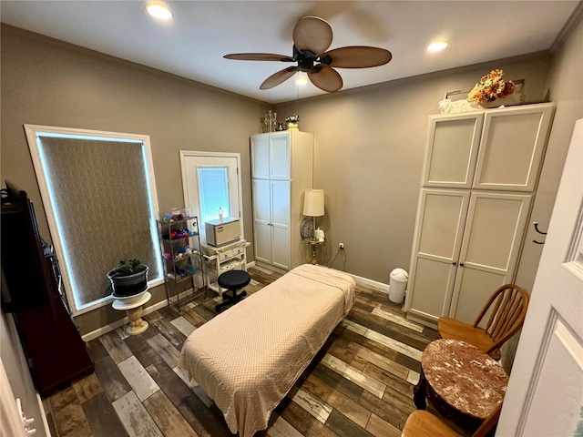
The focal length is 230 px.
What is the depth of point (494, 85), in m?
1.87
